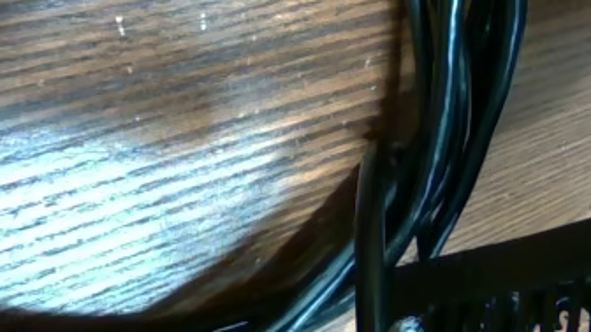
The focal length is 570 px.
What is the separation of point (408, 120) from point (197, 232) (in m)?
0.05

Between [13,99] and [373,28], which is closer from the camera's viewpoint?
[13,99]

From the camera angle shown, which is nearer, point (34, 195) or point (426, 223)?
point (34, 195)

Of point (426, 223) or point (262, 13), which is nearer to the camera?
point (262, 13)

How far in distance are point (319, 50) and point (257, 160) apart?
25 millimetres

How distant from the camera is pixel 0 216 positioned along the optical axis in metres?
0.10

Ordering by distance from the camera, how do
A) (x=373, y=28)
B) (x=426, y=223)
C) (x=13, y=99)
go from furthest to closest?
1. (x=426, y=223)
2. (x=373, y=28)
3. (x=13, y=99)

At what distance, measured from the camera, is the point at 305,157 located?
12.1cm

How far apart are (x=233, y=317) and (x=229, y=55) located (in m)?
0.06

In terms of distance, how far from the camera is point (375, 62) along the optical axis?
4.59 inches

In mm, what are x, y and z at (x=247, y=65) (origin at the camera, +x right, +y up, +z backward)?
(-8, 18, -104)

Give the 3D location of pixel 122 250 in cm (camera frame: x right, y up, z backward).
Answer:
(-3.2, -1.6, -11.3)

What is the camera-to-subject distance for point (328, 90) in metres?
0.12

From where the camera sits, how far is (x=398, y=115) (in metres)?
0.13

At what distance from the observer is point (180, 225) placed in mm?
116

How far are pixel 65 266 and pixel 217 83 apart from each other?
1.68 inches

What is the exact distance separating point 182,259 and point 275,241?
21mm

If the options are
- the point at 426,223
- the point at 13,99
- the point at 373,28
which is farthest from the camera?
the point at 426,223

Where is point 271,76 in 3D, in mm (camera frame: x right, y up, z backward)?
(-4, 17, -108)

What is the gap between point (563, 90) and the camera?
15.1 cm

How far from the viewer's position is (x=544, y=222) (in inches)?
7.24

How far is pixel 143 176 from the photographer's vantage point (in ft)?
0.35
